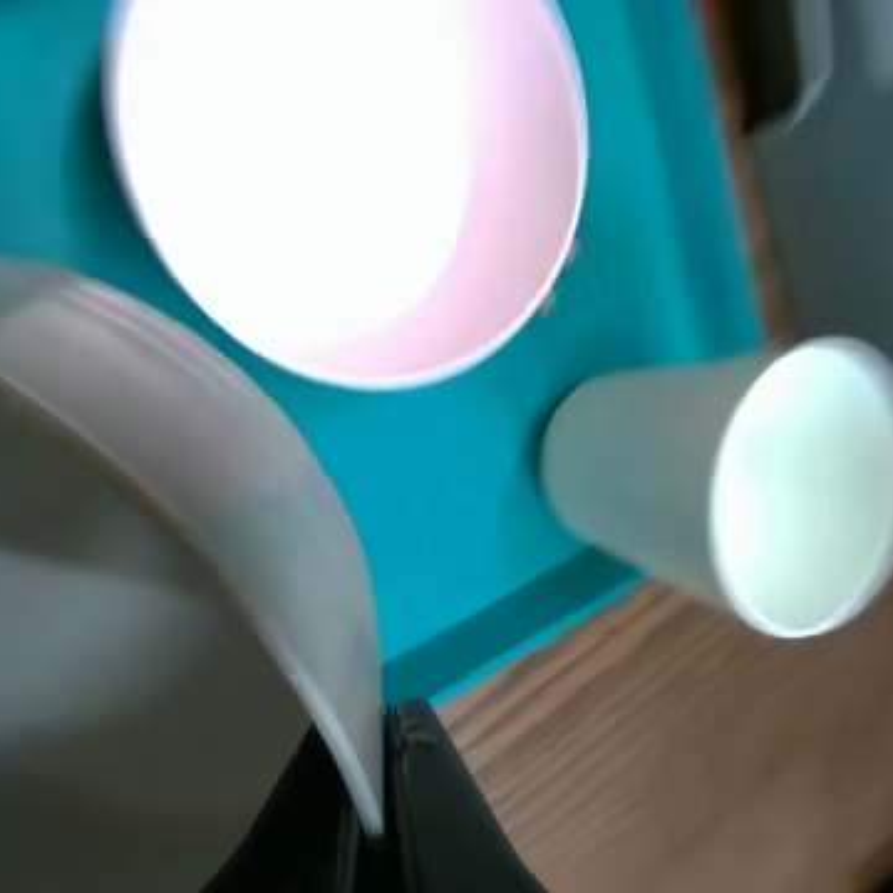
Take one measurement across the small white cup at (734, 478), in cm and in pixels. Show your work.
Real span ≈ 7.0 cm
Edge pixels: (715, 364), (760, 630)
Span in pixels = √((760 − 715)² + (630 − 364)²) = 270 px
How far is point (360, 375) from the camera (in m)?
0.194
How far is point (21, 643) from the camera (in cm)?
13.1
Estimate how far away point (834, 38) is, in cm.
26.5
